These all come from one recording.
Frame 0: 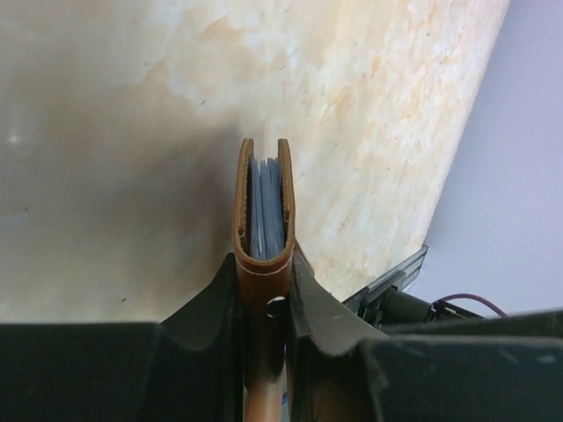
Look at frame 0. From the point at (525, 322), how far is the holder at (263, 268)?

10.8 centimeters

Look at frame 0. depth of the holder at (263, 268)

Looks like 9.6 centimeters.

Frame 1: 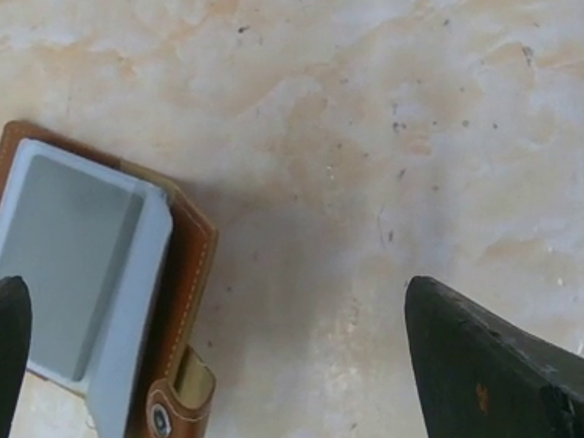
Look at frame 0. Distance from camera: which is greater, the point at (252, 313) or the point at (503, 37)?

The point at (503, 37), I'd say.

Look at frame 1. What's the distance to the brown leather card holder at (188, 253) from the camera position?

Its depth is about 22.1 centimeters.

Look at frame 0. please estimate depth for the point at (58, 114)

Roughly 9.6 centimeters from the viewpoint.

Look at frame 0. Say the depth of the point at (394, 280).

Around 55.4 centimeters.

